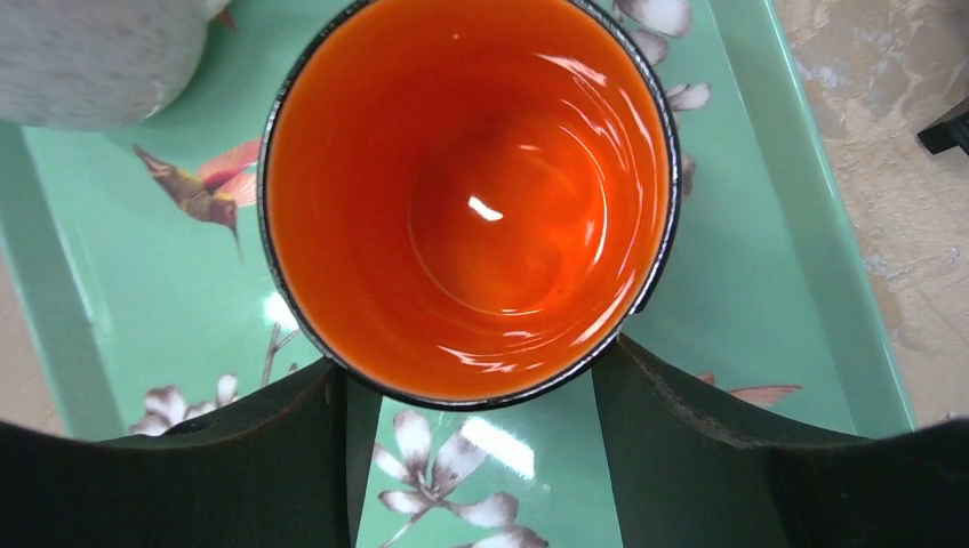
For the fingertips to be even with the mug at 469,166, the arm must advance 0.04 meters.
